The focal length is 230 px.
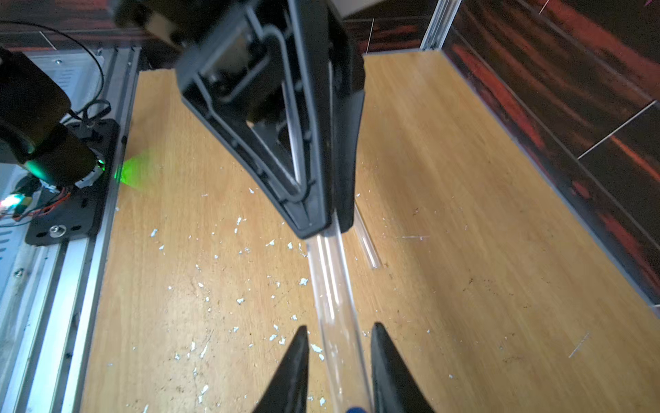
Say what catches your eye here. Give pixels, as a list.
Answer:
- clear test tube (332, 279)
- blue stopper (353, 411)

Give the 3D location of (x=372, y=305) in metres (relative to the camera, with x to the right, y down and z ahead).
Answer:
(0.049, 0.120, 0.295)

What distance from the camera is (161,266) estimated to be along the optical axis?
0.971 feet

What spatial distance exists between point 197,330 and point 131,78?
0.48 m

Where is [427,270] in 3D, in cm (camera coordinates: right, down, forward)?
(13.1, 8.6, 32.4)

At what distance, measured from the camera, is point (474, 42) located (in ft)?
1.79

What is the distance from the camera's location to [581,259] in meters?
0.36

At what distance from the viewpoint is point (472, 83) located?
1.879 ft

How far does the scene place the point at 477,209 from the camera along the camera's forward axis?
383 millimetres

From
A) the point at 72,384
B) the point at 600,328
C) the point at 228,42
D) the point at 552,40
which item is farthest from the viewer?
the point at 552,40

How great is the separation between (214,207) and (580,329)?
526 mm

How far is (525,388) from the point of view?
26.6 cm

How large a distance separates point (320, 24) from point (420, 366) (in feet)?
1.04

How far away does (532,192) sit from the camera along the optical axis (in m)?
0.41

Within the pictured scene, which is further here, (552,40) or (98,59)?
(98,59)

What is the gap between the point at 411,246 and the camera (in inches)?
13.35

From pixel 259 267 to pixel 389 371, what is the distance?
0.27 meters

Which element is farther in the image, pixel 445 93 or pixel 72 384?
pixel 445 93
